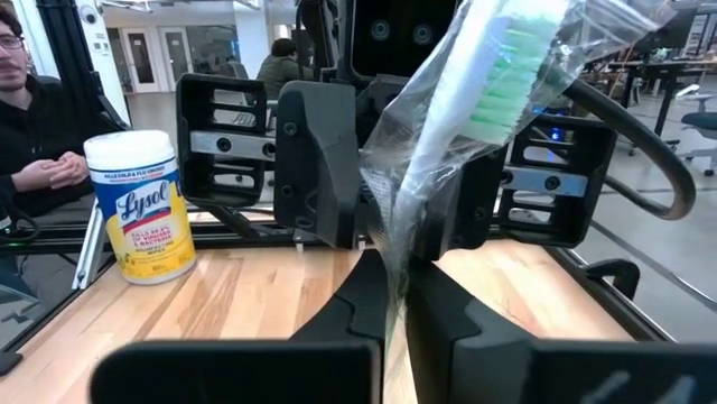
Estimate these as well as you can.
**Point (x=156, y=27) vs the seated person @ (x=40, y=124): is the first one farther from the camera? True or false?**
True

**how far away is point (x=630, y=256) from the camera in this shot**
219.4 cm

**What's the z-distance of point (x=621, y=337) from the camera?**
42.5 cm

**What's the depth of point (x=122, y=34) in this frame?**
433.6 cm

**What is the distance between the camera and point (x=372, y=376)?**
3.6 cm

